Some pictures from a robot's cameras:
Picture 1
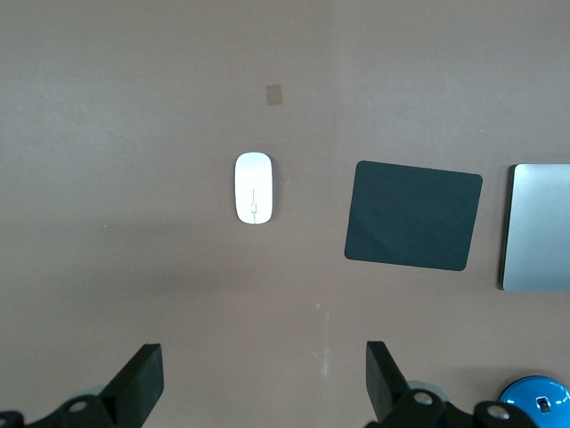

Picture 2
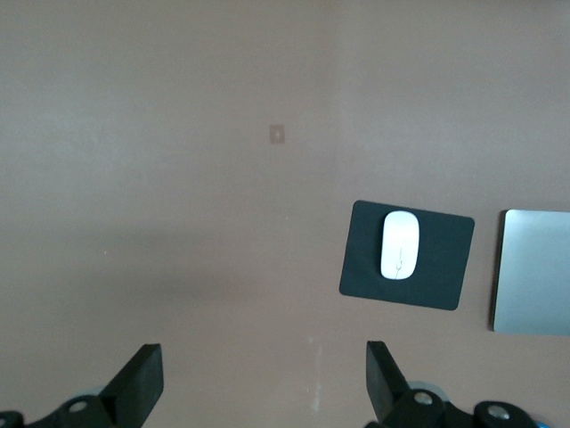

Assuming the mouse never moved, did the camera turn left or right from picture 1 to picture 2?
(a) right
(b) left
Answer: (b)
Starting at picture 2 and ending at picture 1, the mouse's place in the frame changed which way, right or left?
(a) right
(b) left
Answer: (b)
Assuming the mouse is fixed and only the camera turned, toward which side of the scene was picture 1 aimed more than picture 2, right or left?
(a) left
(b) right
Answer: (b)
